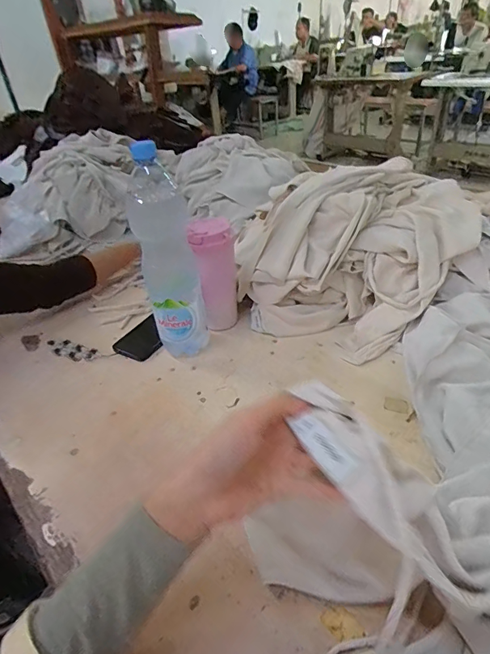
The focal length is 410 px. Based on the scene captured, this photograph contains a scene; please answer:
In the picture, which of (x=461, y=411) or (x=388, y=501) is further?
(x=461, y=411)

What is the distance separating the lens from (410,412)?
555 mm

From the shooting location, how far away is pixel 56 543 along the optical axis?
0.458 m

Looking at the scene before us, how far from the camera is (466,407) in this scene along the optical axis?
20.35 inches

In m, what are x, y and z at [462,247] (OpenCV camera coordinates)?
(0.374, -0.137, 0.701)

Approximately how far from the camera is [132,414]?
615 mm

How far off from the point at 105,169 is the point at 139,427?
28.78 inches

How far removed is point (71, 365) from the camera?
71.5 centimetres

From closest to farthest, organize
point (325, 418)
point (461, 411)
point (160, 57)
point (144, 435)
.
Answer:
1. point (325, 418)
2. point (461, 411)
3. point (144, 435)
4. point (160, 57)

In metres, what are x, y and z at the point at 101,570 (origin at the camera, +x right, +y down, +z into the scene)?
(-0.101, 0.171, 0.287)

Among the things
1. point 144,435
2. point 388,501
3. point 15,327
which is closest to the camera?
point 388,501

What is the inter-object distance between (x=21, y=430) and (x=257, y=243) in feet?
1.637

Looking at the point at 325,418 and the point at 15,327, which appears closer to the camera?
the point at 325,418

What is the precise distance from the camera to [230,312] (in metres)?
0.742

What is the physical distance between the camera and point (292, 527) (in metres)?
0.378

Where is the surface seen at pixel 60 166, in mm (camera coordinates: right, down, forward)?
(-489, -426, 1081)

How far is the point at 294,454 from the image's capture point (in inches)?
12.42

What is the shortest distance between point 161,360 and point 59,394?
17.3cm

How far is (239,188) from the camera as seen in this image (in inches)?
43.09

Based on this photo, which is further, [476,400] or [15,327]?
[15,327]

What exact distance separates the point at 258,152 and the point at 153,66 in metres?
0.930

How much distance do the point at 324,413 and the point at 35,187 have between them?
3.427 feet

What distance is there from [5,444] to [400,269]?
0.684 m
